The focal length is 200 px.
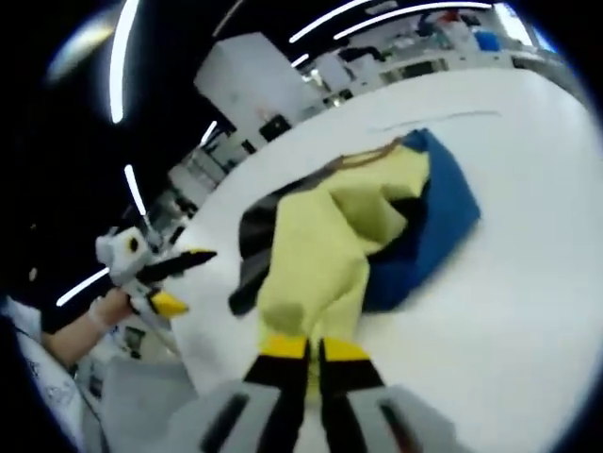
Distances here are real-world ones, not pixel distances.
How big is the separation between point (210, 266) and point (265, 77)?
2.85m

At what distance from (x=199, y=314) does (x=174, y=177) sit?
20.275 ft

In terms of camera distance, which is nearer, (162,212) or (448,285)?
(448,285)

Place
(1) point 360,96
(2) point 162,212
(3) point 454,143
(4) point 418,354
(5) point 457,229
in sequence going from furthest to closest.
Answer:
(2) point 162,212 → (1) point 360,96 → (3) point 454,143 → (5) point 457,229 → (4) point 418,354

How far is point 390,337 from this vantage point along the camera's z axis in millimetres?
127

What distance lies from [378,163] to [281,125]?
99.82 inches

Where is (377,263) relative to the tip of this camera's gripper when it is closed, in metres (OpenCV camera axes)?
(0.048, -0.038, 0.039)

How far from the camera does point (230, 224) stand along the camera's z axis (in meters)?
0.56

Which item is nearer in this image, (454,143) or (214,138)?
(454,143)

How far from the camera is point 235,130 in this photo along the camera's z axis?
2.77m

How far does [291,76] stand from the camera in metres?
2.25

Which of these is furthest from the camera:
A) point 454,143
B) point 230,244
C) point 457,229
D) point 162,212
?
point 162,212

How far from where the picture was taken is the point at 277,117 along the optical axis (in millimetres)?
2226

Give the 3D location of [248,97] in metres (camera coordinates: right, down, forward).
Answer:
(-0.890, -2.122, 2.174)

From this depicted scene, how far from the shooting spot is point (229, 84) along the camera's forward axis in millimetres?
2027

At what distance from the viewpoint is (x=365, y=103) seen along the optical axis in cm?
61.3

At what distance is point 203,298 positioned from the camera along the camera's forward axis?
0.37 meters

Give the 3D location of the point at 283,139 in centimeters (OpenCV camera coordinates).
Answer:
(-16.4, -64.7, 108.5)

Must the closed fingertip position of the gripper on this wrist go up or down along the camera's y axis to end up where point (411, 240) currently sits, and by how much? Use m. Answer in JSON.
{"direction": "up", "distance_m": 0.059}

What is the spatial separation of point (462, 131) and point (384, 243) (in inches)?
9.70

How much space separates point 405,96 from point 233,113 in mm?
3027

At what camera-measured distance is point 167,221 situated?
4678 mm

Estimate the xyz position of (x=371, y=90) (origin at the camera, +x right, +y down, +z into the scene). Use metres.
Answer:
(0.676, -1.686, 1.593)

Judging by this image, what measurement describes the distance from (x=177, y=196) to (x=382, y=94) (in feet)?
19.91

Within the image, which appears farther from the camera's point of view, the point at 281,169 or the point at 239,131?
the point at 239,131

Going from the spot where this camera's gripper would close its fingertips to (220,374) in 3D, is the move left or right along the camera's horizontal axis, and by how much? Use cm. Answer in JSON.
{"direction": "left", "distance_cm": 13.0}

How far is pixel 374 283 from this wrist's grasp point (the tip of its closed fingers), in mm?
57
